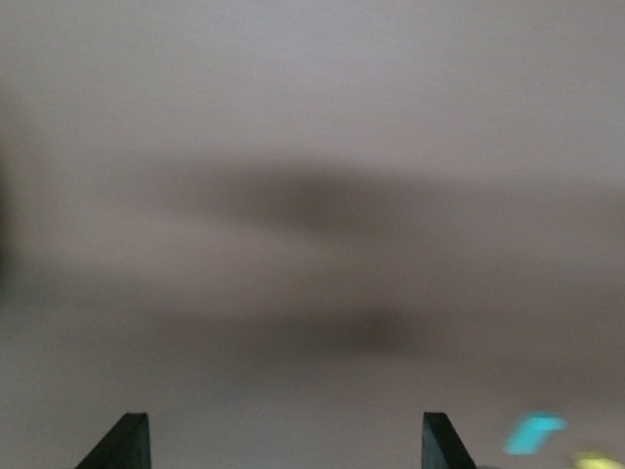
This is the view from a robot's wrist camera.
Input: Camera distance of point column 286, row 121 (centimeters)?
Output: 24.7 centimeters, roughly.
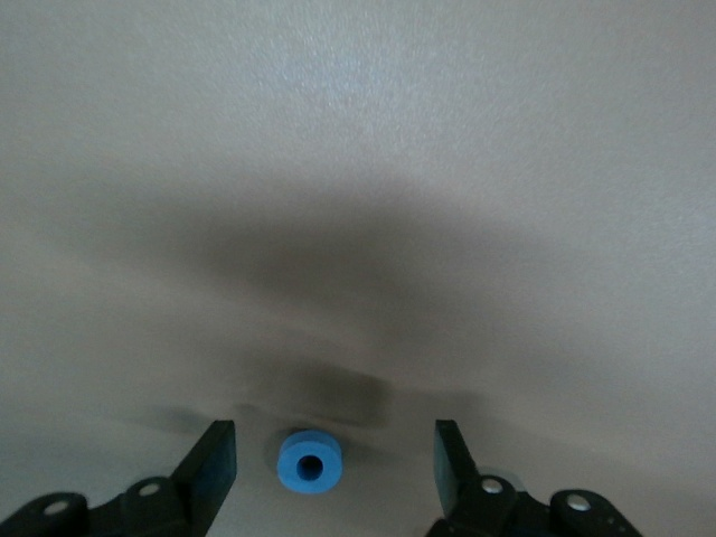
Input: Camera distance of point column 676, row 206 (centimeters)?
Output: 15.7 centimeters, roughly.
